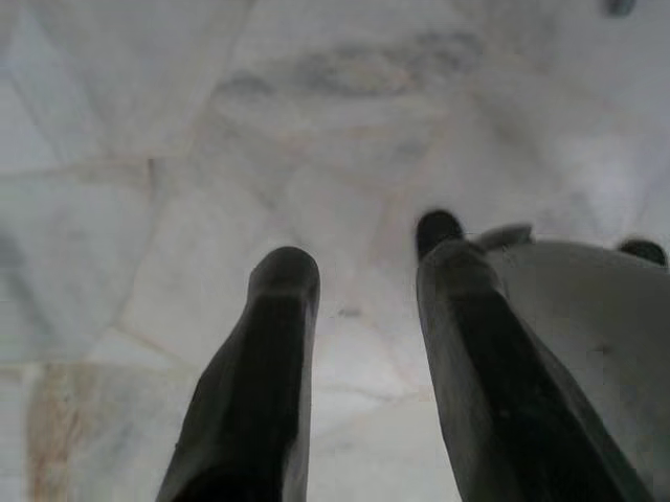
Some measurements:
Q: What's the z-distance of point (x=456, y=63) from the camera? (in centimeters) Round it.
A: The depth is 56 centimeters.
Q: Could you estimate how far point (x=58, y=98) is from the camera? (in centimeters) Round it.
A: I'd say 63 centimeters.
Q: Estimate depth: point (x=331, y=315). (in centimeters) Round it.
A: It's about 61 centimeters away.
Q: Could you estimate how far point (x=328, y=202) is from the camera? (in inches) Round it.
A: Point (x=328, y=202) sits about 23 inches away.
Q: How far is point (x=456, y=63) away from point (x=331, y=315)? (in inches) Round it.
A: They're about 15 inches apart.
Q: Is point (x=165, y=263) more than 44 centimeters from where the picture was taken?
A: Yes.
